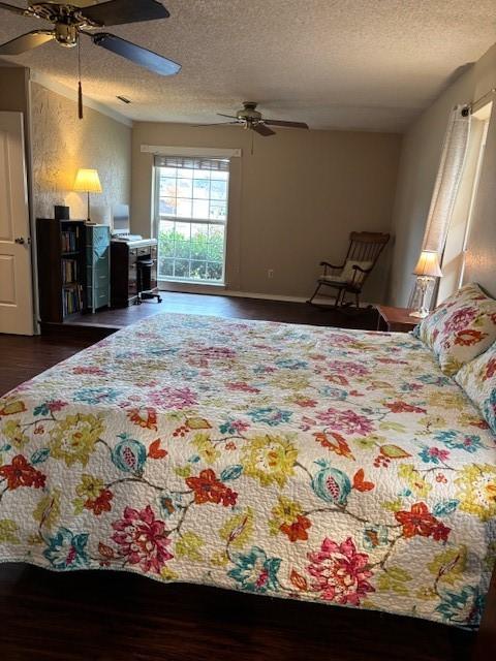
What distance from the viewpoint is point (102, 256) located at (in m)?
5.17

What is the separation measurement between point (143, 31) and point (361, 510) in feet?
10.1

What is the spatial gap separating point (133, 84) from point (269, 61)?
160 cm

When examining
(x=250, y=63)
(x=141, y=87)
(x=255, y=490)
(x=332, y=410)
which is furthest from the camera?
(x=141, y=87)

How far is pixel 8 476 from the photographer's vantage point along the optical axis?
4.65ft

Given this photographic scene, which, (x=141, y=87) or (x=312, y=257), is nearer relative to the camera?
(x=141, y=87)

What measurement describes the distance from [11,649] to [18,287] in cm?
362

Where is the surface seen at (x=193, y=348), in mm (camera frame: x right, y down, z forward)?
(-250, 83, 2172)

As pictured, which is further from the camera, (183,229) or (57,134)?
(183,229)

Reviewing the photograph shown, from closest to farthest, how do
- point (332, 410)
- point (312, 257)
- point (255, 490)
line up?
point (255, 490) → point (332, 410) → point (312, 257)

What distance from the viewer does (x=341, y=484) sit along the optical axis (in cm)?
128

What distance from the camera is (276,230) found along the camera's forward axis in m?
6.54

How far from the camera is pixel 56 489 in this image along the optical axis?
140 centimetres

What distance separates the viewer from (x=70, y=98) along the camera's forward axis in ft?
15.5

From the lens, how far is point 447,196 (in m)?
3.28

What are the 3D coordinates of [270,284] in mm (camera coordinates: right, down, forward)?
(318, -658, 6754)

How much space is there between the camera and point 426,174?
4324 millimetres

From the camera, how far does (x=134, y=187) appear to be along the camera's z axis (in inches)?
263

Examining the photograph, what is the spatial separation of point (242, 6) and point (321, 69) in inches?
46.7

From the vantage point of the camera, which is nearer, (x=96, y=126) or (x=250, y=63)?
(x=250, y=63)

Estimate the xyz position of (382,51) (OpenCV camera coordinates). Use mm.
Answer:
(877, -1818, 3070)

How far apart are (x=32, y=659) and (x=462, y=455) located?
1315 millimetres

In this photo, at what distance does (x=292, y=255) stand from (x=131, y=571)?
5573mm
